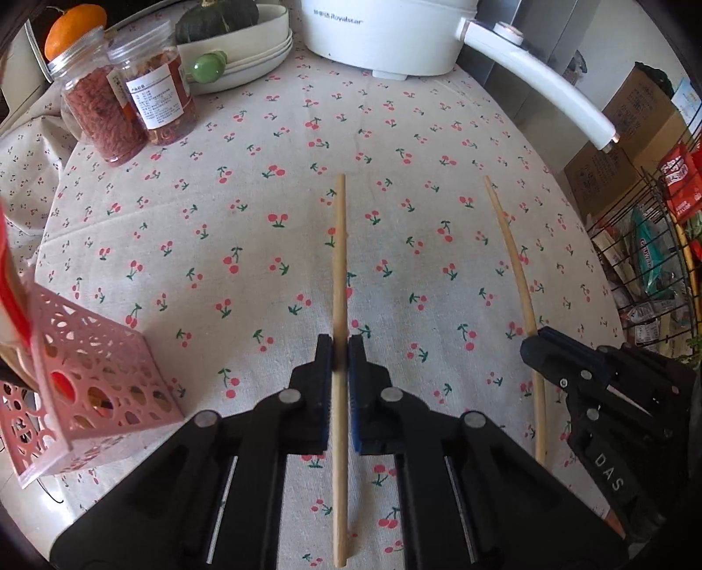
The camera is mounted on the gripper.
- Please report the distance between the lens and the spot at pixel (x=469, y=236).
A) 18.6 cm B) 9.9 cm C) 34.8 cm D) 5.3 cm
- A
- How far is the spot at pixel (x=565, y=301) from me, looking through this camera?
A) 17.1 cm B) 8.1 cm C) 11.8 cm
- A
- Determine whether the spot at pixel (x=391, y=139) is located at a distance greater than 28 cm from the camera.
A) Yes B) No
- B
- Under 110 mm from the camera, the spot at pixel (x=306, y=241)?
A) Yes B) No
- B
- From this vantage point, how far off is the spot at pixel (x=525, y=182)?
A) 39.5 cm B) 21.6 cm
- B
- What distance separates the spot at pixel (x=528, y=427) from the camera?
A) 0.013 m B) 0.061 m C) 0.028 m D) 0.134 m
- D
